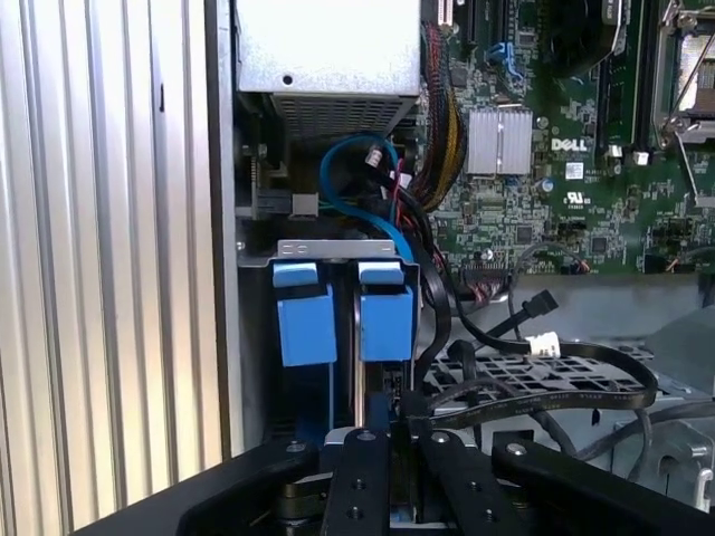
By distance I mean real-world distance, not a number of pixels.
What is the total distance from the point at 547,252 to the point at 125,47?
0.323m

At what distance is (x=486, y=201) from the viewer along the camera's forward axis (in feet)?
1.007

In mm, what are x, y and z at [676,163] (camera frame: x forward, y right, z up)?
(316, 230, 79)

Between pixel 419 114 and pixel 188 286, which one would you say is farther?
pixel 188 286

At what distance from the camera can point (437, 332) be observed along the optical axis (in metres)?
0.210

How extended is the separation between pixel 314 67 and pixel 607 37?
177 millimetres

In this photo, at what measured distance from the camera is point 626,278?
337 mm

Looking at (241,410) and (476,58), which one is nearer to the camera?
(241,410)

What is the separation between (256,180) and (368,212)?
69 millimetres

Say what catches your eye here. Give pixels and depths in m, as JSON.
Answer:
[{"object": "blue-framed disk", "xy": [361, 313], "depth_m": 0.169}]

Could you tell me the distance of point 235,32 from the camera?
14.5 centimetres

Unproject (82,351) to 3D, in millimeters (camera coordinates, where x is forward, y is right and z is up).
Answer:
(311, -197, -56)

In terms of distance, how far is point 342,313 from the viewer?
179 mm

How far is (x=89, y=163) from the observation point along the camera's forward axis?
0.297 metres

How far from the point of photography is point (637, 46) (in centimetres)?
27.7

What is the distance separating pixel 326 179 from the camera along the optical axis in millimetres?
225

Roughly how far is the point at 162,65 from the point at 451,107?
202 mm

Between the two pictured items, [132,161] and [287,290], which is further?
[132,161]
